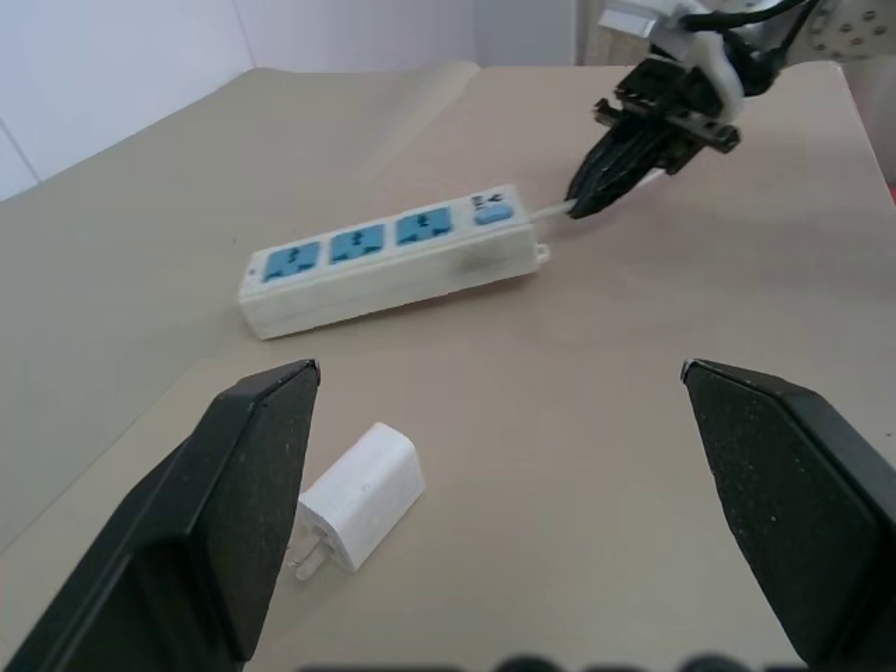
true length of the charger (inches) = 2.7
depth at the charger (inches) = 8.1
